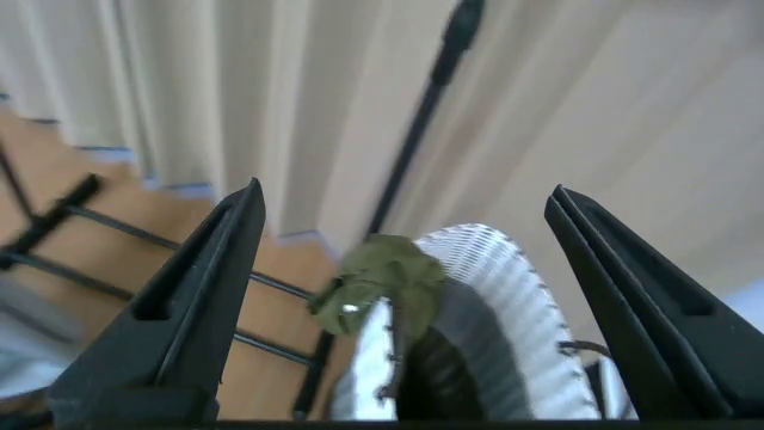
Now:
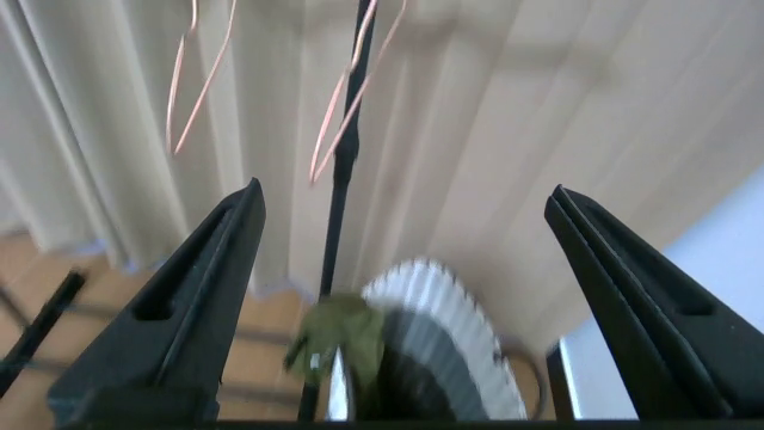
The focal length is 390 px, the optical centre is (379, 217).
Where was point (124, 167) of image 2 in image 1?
[166, 59]
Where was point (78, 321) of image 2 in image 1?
[85, 225]
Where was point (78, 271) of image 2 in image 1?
[96, 178]
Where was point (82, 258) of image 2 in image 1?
[105, 162]
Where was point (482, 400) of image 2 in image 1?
[530, 394]
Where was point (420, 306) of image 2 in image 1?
[470, 275]
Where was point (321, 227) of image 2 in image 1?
[367, 174]
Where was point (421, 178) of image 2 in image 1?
[498, 133]
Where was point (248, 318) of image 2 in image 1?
[265, 266]
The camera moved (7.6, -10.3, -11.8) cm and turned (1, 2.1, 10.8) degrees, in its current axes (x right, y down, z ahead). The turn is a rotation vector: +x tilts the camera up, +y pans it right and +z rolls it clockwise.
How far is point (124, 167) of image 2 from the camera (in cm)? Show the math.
In image 1: (166, 59)
Lens distortion: small
Corrected for the turn = (166, 59) rotated by (-1, -2.1, -10.8) degrees = (123, 108)
Disparity in y = 108 − 167 = -59 px
Pixels from centre = 108 − 217 = -109 px
Depth = (focal length × move down − pixels from centre × move ahead) ÷ disparity = (390 × (-10.3) − (-109) × (-11.8)) ÷ (-59) = (-4017 − 1286.2) ÷ (-59) = -5303.2 ÷ (-59) = 89.9 cm
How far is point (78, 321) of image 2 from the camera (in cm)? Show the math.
In image 1: (85, 225)
Lens distortion: small
Corrected for the turn = (85, 225) rotated by (-1, -2.1, -10.8) degrees = (69, 290)
Disparity in y = 290 − 321 = -31 px
Pixels from centre = 290 − 217 = 73 px
Depth = (focal length × move down − pixels from centre × move ahead) ÷ disparity = (390 × (-10.3) − 73 × (-11.8)) ÷ (-31) = (-4017 − (-861.4)) ÷ (-31) = -3155.6 ÷ (-31) = 101.8 cm
